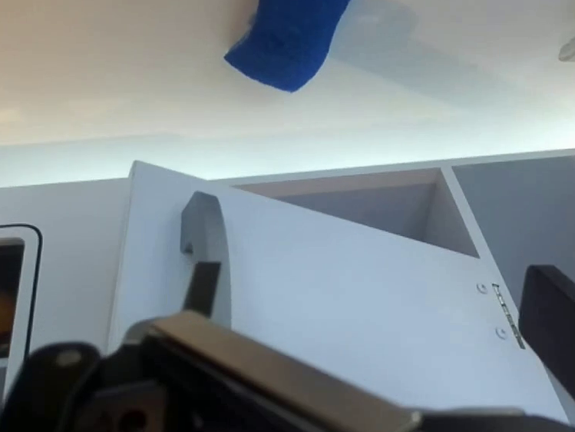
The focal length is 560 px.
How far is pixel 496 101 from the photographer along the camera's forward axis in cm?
50.8

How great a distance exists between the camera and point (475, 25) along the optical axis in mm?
451

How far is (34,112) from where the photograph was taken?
1.507ft

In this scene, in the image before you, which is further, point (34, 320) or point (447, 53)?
point (447, 53)

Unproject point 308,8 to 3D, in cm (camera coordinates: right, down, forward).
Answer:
(1.5, -15.1, 40.8)

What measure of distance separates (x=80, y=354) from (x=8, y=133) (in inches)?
17.01

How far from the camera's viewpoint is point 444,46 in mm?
462

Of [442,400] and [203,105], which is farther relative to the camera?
[203,105]

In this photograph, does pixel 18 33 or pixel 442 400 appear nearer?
pixel 442 400

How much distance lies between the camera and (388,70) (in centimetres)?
47.1

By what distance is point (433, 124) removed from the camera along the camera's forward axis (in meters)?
0.520

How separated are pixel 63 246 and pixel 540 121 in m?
0.431

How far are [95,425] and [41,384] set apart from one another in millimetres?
13

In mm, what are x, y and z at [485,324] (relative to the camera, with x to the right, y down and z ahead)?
(116, 64, 338)

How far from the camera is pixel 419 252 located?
1.169ft

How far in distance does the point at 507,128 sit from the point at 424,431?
1.648ft

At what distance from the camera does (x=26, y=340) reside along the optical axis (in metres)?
0.341

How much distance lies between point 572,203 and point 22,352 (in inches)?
17.63

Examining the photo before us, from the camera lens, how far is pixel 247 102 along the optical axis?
1.568 feet

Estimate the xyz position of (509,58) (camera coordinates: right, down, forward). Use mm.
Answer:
(186, -133, 477)

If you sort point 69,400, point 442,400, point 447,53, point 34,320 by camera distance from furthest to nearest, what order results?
point 447,53
point 34,320
point 442,400
point 69,400

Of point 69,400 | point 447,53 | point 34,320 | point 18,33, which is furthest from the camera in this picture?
point 447,53

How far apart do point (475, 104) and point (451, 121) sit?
2.5 centimetres
